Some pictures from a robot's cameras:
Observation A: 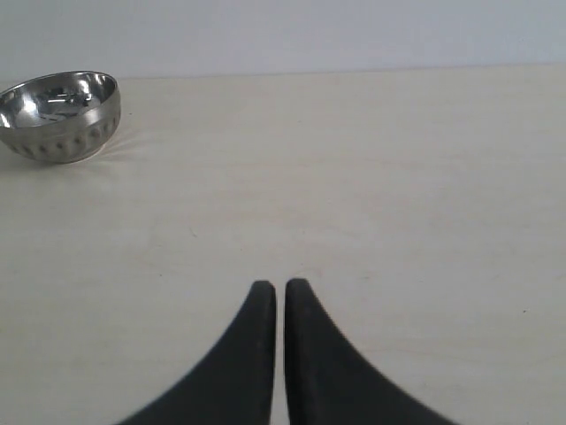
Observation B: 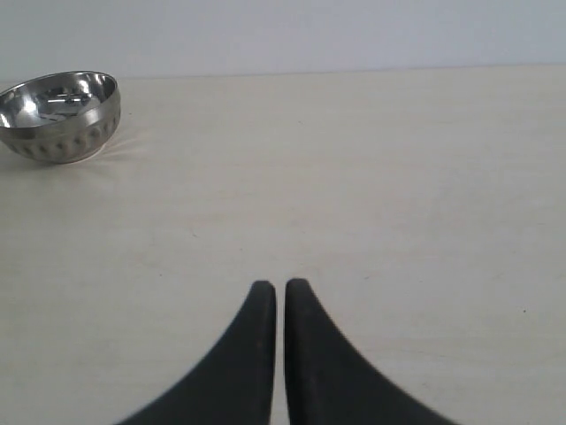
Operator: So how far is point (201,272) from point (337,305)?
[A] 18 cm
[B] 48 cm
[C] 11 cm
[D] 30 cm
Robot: C
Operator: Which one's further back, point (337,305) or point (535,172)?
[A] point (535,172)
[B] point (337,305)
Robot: A
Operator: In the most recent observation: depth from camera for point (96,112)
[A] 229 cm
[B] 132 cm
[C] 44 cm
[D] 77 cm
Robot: C
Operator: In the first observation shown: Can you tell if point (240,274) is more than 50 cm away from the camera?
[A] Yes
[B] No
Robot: B
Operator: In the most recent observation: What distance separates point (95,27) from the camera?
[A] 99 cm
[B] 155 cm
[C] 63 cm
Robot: C
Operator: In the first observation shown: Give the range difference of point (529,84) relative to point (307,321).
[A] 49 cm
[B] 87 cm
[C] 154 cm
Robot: A
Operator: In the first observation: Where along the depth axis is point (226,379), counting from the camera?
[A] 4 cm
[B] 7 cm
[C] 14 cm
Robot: B
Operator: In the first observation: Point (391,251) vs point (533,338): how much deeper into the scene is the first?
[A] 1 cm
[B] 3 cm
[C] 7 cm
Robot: C
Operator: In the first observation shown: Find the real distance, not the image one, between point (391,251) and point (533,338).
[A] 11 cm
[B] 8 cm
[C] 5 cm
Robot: A
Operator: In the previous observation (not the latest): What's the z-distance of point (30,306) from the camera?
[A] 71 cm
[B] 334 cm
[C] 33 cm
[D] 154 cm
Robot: C
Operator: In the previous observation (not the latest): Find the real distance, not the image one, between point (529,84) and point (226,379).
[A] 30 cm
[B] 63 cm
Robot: B
